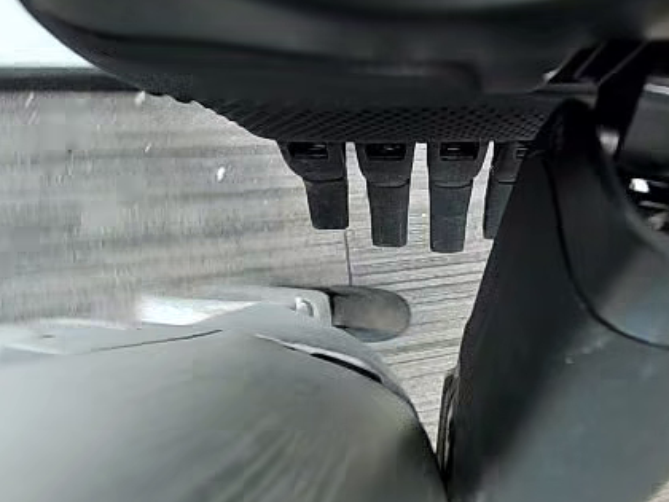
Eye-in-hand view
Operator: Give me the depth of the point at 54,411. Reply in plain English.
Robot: That's 0.095 meters.
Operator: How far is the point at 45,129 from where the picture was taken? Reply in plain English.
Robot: 0.564 meters or so.
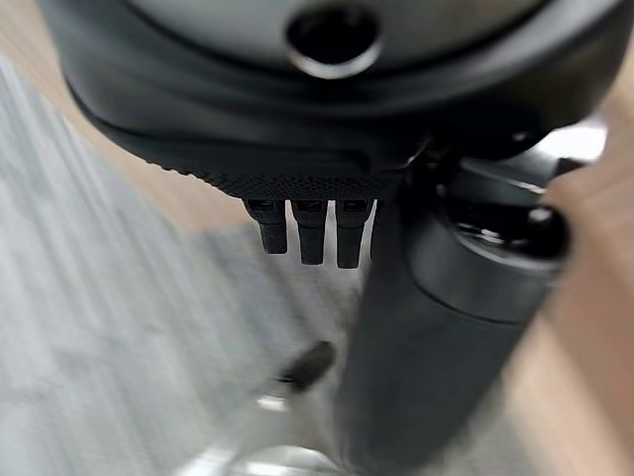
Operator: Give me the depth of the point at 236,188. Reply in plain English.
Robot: That's 0.088 meters.
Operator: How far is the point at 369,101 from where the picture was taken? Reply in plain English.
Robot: 0.048 meters or so.
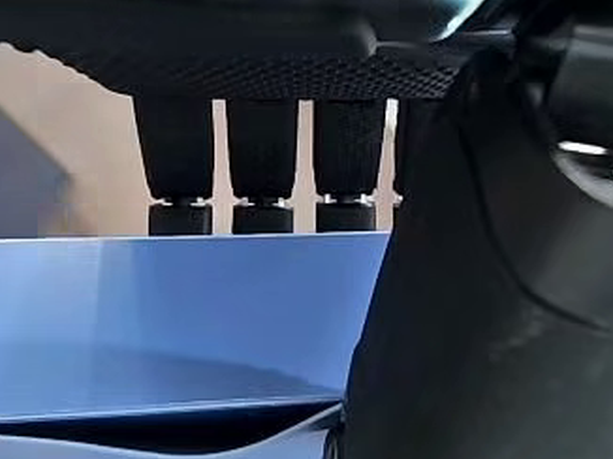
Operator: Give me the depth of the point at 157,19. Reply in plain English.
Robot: That's 0.062 meters.
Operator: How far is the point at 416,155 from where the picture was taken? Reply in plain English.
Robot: 0.068 meters or so.
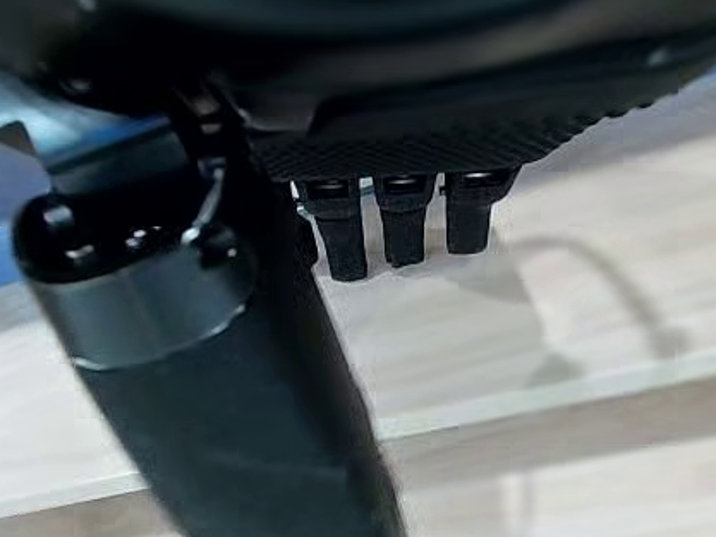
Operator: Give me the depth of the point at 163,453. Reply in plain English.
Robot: That's 0.065 meters.
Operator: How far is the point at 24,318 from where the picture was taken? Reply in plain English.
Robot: 0.264 meters or so.
